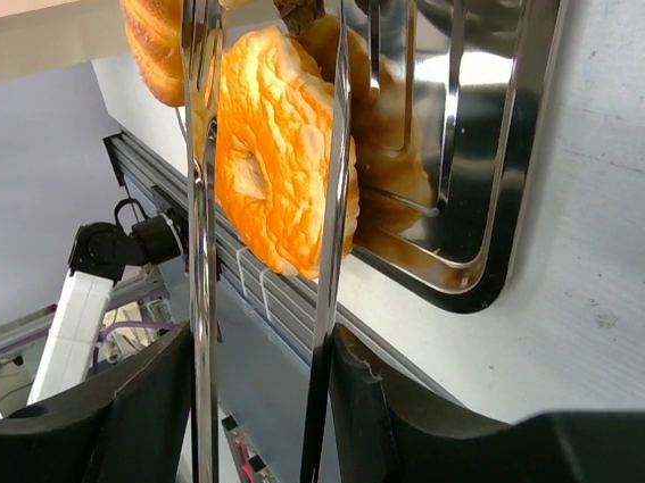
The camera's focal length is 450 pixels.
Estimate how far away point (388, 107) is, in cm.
20.6
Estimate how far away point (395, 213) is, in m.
0.231
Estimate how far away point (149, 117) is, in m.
0.541
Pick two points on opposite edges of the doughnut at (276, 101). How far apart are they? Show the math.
Real size ≈ 12.6 cm
Edge pixels: (264, 262), (281, 34)
Size in pixels = √((281 - 264)² + (262 - 34)²) = 229 px
